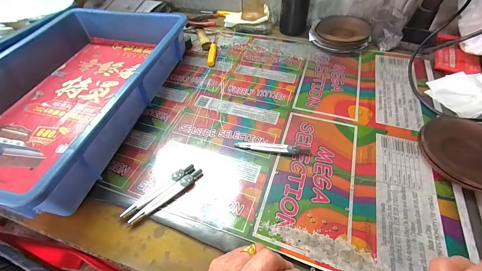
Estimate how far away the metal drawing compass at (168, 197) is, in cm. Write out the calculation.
Opposite edges: (127, 225), (201, 170)
Physical size ≈ 12.4 cm
Apparent size = √((201 - 127)² + (225 - 170)²) = 92 px
Focal length ≈ 230 px
Distance from the camera = focal length × physical size / apparent size = 230 × 12.4 / 92 = 31.0 cm
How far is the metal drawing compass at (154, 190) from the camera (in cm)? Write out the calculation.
Opposite edges: (119, 217), (193, 165)
Physical size ≈ 12.2 cm
Apparent size = √((193 - 119)² + (217 - 165)²) = 90 px
Distance from the camera = focal length × physical size / apparent size = 230 × 12.2 / 90 = 31.2 cm
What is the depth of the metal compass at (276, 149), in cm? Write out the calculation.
Opposite edges: (233, 144), (310, 151)
Physical size ≈ 11.7 cm
Apparent size = √((310 - 233)² + (151 - 144)²) = 77 px
Distance from the camera = focal length × physical size / apparent size = 230 × 11.7 / 77 = 34.9 cm
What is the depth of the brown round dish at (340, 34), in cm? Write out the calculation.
Opposite edges: (308, 33), (371, 33)
Physical size ≈ 14.8 cm
Apparent size = 371 - 308 = 63 px
Distance from the camera = focal length × physical size / apparent size = 230 × 14.8 / 63 = 54.0 cm
